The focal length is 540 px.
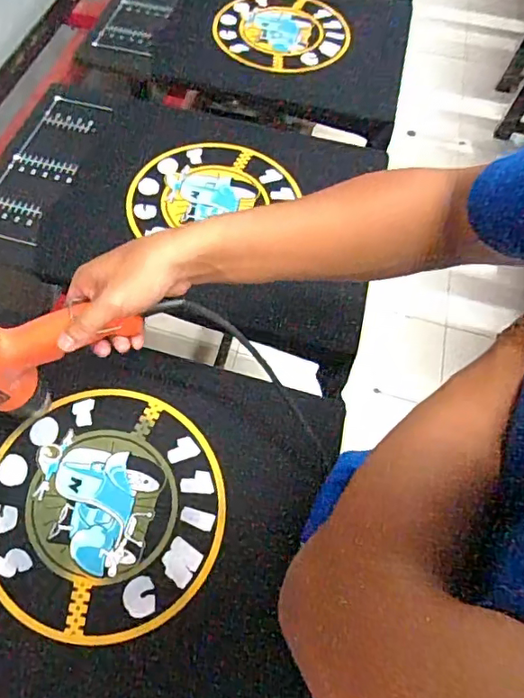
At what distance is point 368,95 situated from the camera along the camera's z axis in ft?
3.46

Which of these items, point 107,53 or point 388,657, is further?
point 107,53

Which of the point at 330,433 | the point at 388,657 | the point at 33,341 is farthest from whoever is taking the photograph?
the point at 330,433

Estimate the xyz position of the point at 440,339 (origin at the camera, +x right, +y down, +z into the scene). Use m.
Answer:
(0.582, -0.037, 1.982)

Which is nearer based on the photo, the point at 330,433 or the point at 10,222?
the point at 330,433

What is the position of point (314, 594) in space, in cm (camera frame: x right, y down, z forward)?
(2.3, 12.5, 28.5)

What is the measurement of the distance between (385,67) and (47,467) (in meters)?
0.98

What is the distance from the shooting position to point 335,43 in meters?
1.11

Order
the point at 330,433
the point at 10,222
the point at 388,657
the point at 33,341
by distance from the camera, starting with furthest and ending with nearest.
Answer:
the point at 10,222 > the point at 330,433 > the point at 33,341 > the point at 388,657

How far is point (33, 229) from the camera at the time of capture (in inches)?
29.70

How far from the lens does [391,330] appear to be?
196.8cm

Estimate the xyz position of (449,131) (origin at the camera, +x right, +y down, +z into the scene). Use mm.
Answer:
(816, -1005, 2625)

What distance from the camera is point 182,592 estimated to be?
538mm

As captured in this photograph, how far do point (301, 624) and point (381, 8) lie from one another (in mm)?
1273

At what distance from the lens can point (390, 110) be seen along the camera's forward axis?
1.05 m

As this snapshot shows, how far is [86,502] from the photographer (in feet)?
1.85

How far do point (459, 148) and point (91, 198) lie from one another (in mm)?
2241

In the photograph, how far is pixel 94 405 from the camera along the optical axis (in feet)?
2.03

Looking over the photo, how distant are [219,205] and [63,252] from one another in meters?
0.25

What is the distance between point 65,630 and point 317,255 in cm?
42.5

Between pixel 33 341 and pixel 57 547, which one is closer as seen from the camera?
pixel 33 341

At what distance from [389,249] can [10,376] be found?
0.35 metres

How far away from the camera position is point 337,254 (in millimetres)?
461
